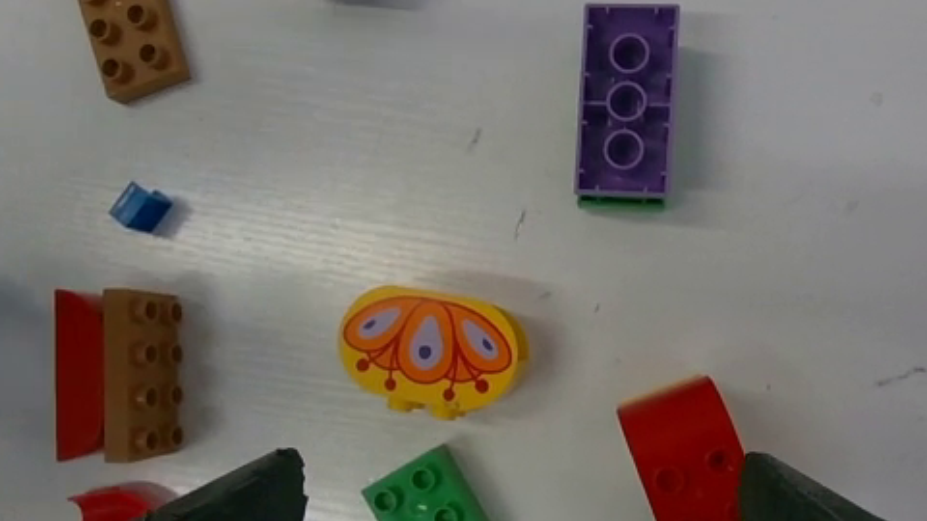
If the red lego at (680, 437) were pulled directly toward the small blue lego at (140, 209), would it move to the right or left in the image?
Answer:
left
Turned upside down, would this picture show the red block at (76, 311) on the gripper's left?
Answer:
no
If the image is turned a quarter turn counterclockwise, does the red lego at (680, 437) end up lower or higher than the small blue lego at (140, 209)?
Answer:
higher
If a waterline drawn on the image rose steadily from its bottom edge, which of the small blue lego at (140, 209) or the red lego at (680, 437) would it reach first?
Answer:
the red lego
